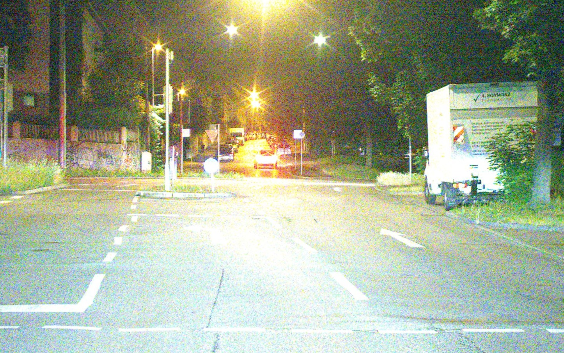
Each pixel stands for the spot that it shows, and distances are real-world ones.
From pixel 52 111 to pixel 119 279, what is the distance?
58.3 metres

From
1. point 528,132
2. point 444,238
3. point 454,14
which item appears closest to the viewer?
point 444,238

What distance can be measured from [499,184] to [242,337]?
69.4 ft

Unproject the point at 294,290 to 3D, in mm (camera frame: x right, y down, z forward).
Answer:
(140, 1233, 14631)

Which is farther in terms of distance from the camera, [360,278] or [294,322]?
[360,278]

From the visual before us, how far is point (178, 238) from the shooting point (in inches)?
864

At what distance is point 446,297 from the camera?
14187mm

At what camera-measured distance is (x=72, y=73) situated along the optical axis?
68.3 m

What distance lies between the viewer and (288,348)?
33.7 ft

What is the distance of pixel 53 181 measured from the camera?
4167cm

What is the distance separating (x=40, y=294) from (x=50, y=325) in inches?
97.7

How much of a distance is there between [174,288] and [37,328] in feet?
11.3

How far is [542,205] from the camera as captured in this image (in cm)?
2881

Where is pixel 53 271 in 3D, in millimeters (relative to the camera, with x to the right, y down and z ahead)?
(-2785, 1154, 16262)

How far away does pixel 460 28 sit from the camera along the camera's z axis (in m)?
42.6

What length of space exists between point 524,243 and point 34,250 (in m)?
8.26

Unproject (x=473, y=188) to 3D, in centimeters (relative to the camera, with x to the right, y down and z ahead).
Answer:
(447, 29, 3125)

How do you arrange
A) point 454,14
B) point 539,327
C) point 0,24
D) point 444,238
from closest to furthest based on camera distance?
point 539,327 < point 444,238 < point 454,14 < point 0,24

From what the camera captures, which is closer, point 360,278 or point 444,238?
point 360,278

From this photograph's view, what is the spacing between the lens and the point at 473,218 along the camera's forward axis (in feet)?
93.5

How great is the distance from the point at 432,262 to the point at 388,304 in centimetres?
490

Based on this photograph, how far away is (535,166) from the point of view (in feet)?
94.8
